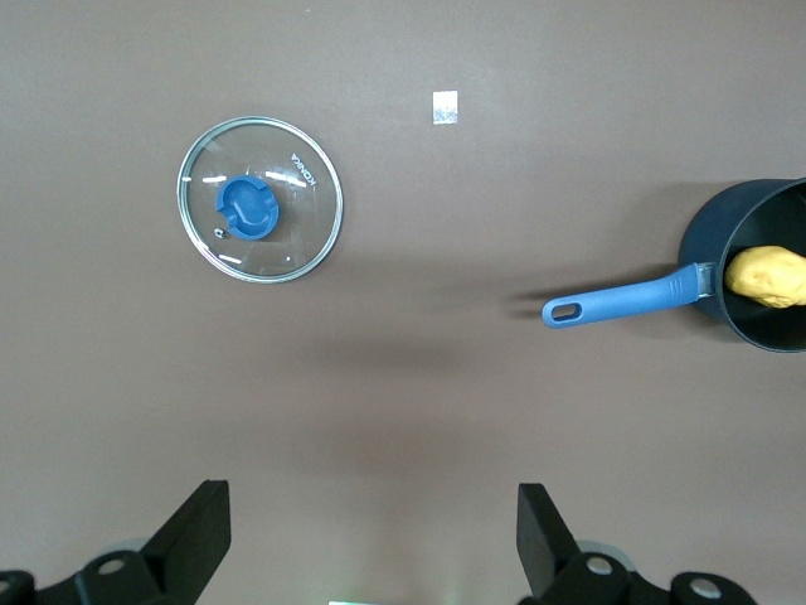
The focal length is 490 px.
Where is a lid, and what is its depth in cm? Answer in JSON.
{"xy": [258, 189], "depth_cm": 46.2}
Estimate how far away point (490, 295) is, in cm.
54.5
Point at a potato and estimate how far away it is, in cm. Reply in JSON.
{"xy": [765, 274], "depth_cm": 46.6}
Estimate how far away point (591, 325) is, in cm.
55.5
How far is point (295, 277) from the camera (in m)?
0.525
